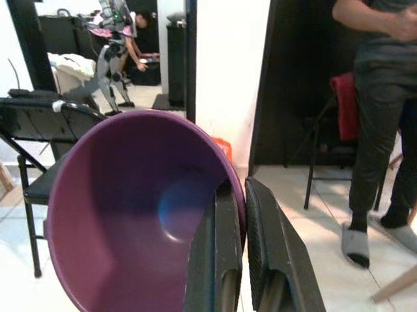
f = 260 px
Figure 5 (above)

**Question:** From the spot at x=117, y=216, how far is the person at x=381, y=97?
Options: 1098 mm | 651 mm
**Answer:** 1098 mm

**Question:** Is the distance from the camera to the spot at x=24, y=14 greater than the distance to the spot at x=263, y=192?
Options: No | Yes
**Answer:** Yes

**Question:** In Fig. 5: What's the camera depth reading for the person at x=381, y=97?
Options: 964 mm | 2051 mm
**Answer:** 964 mm

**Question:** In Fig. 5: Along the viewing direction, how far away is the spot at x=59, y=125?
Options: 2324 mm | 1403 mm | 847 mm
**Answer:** 847 mm

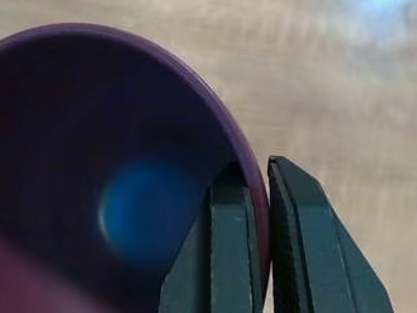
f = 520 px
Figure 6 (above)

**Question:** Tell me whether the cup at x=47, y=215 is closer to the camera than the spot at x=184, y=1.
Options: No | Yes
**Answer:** Yes

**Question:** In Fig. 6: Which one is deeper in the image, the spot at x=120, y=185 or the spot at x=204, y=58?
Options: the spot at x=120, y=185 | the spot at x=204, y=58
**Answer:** the spot at x=204, y=58

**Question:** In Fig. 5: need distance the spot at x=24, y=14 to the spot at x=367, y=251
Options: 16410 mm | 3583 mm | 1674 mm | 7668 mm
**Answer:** 1674 mm

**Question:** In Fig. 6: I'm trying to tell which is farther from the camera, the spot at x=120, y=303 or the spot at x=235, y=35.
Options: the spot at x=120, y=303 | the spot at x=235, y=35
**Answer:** the spot at x=235, y=35

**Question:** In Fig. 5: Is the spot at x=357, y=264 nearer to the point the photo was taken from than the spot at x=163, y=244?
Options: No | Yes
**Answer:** No

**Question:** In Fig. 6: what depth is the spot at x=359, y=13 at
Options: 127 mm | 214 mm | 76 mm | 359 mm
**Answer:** 359 mm

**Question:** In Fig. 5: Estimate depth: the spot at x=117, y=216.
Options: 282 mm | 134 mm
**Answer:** 134 mm

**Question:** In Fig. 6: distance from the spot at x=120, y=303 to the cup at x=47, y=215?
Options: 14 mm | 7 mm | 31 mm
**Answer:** 31 mm

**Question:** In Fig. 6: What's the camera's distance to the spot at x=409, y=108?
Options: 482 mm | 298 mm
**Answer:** 298 mm

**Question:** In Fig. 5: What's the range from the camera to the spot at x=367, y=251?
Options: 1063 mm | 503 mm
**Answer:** 1063 mm

